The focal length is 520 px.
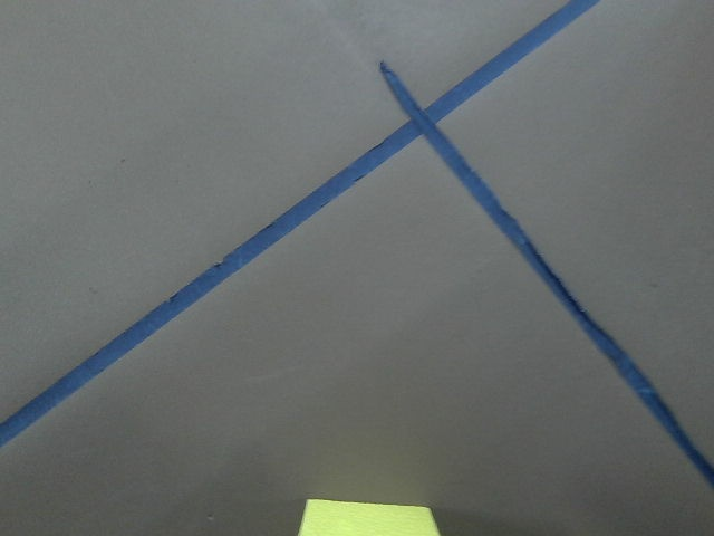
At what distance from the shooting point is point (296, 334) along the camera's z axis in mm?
269

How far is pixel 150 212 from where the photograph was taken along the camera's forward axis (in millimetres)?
277

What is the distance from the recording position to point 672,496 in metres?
0.257

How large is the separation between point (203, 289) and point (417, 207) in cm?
12.1

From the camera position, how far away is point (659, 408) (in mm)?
263

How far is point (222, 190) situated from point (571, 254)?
0.188 metres

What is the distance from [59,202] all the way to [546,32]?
28.2 cm

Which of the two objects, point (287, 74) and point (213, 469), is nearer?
point (213, 469)

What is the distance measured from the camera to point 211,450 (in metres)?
0.262

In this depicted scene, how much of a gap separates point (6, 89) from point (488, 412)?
314 mm

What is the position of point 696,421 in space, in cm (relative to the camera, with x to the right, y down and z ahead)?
(17.2, 7.6, 26.2)

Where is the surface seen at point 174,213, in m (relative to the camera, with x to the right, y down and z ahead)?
(-0.098, -0.031, 0.277)

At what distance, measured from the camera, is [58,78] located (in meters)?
0.287

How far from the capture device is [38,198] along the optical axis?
0.913 ft

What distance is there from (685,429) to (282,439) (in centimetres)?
20.4

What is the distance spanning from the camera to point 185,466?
0.261 metres

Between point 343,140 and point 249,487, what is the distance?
186mm

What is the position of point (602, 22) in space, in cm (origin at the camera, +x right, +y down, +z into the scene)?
(13.7, -13.9, 28.9)

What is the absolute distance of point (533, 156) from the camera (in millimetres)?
280
